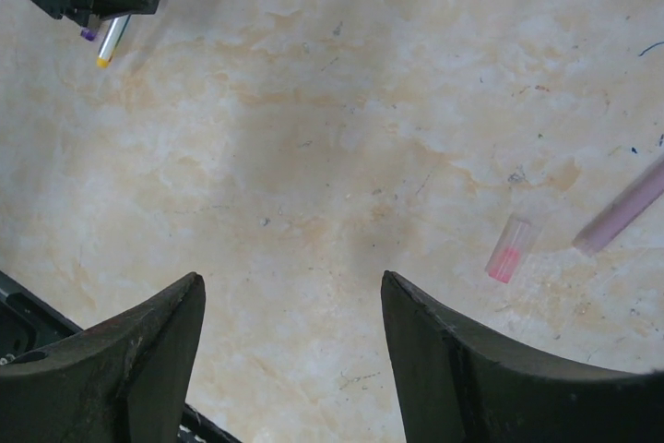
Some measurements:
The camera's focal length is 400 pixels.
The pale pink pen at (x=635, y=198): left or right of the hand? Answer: right
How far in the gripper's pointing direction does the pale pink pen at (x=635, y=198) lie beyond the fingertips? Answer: 2.9 in
